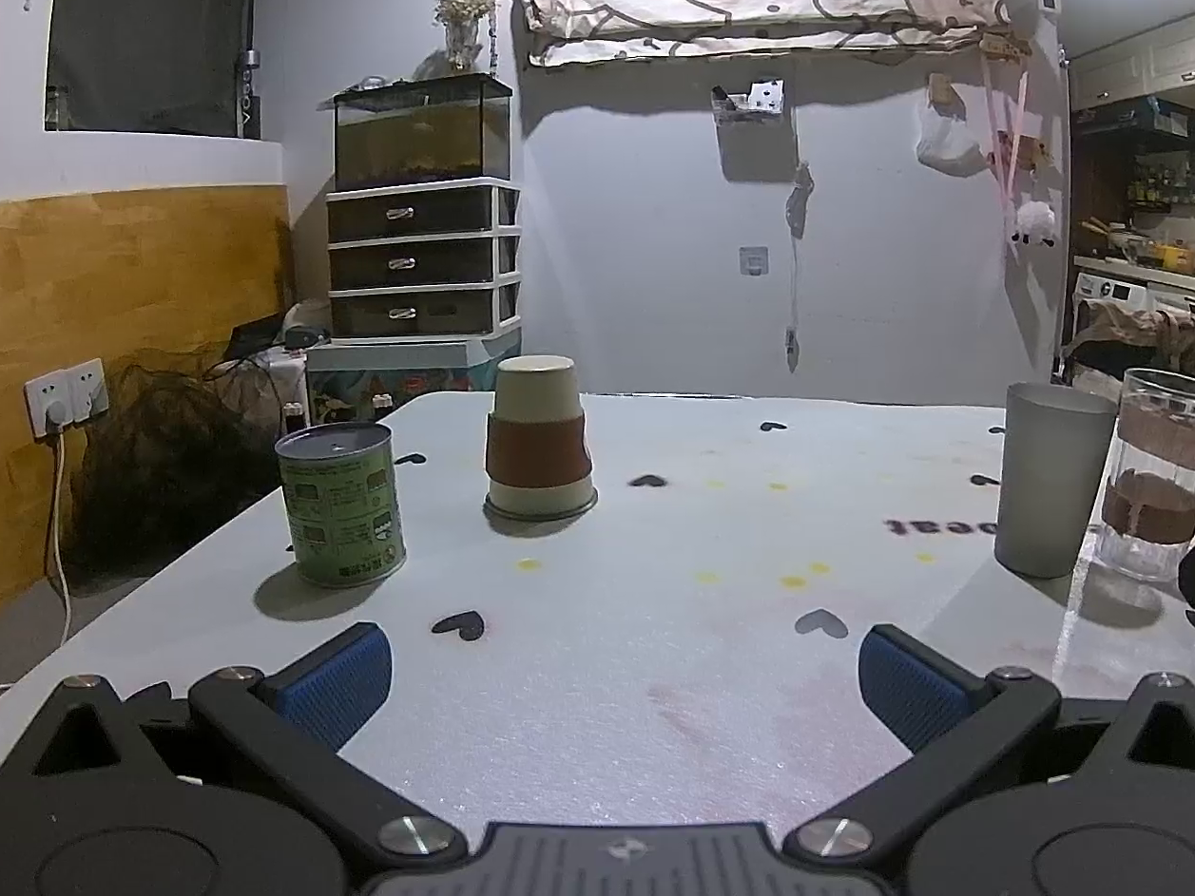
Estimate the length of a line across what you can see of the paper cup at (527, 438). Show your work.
True size ≈ 6.8 cm
Edge pixels: (487, 438), (584, 438)
Apparent size = 584 - 487 = 97 px
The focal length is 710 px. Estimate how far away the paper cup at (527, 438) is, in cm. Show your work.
Depth = focal length × true size / apparent size = 710 × 6.8 / 97 = 49.8 cm
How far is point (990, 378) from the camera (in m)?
1.30
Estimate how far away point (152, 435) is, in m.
0.83
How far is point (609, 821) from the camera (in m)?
0.23
